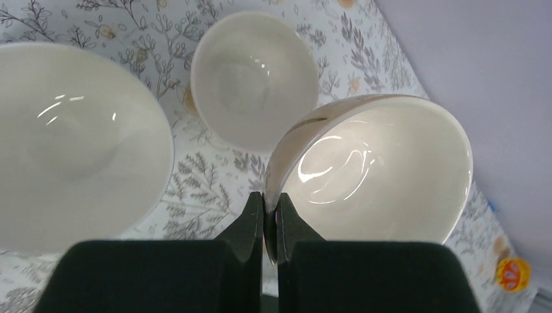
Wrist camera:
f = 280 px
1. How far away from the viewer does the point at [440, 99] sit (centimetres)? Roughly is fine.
41 cm
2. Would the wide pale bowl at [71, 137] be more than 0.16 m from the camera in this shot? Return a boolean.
True
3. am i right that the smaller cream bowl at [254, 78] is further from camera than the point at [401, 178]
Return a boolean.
True
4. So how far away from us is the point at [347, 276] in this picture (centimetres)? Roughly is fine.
3 cm
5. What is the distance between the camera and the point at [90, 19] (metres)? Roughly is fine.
0.22 m
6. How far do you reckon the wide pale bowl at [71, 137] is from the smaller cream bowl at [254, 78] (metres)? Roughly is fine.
0.17 m
